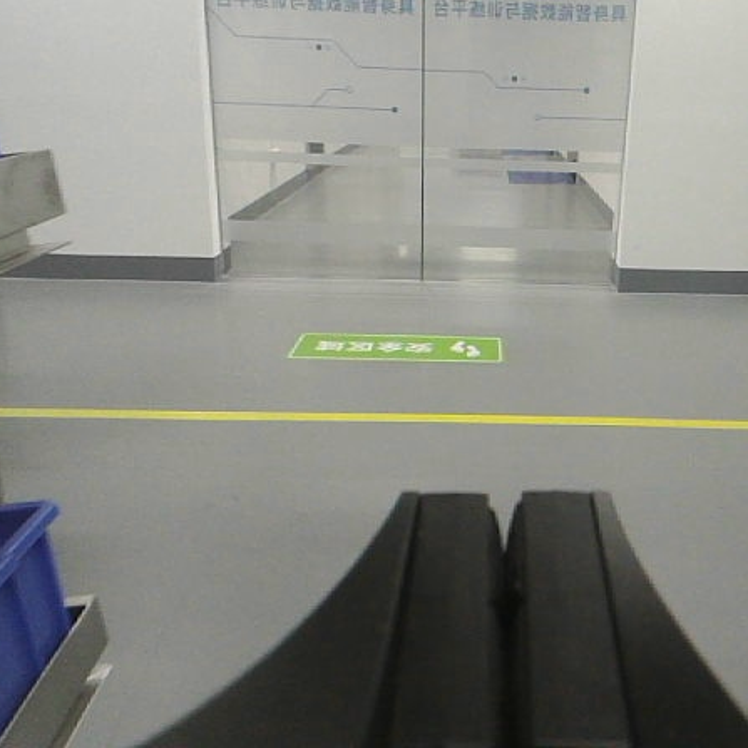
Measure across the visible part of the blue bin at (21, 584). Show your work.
Physical size ≈ 21.7 cm
Opposite edges: (21, 504), (21, 703)
Apparent size = 703 − 504 = 199 px
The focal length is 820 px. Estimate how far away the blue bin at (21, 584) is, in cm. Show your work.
Depth = focal length × physical size ÷ apparent size = 820 × 21.7 ÷ 199 = 89.4 cm
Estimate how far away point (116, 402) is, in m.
2.488
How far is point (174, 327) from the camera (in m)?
3.166
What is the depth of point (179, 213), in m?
3.703
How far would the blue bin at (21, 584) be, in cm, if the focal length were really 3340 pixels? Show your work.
Depth = focal length × physical size ÷ apparent size = 3340 × 21.7 ÷ 199 = 364.2 cm
